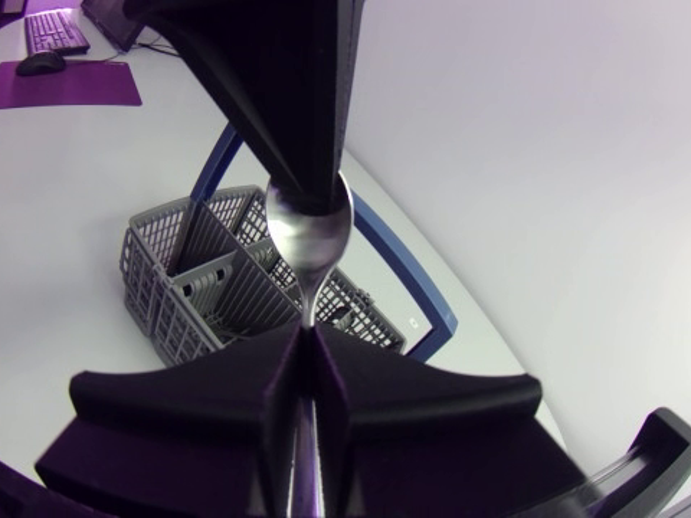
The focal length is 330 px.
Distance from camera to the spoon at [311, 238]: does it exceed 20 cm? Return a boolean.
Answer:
false
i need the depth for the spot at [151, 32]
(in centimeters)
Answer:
78.2 cm
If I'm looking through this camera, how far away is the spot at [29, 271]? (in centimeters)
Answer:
21.5 cm
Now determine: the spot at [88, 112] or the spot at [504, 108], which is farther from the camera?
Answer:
the spot at [504, 108]
